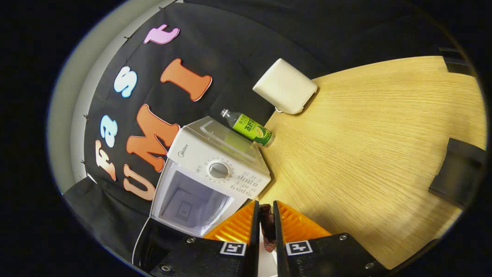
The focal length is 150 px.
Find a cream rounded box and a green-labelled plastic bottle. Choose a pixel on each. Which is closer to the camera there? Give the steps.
Cream rounded box: at (285, 85), depth ≈ 34.9 cm
Green-labelled plastic bottle: at (249, 128), depth ≈ 44.2 cm
Compare the depths: 34.9 < 44.2
Closer: cream rounded box
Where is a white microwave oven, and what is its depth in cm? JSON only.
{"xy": [211, 175], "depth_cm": 26.8}
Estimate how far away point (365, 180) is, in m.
0.13
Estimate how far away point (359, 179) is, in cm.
14.3
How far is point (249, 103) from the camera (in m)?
0.70
